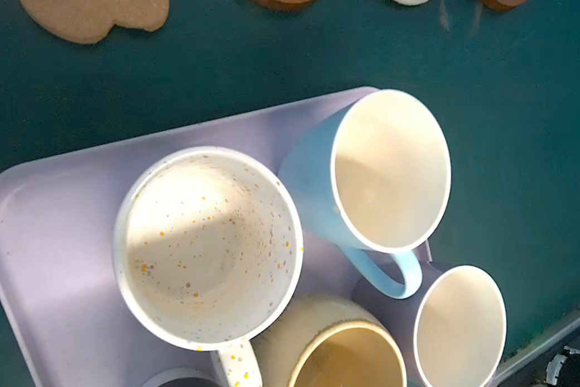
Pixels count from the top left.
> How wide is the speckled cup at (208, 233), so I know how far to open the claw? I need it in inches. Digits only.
3.4
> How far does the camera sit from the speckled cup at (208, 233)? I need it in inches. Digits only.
10.1
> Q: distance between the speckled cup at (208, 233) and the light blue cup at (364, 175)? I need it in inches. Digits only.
4.6
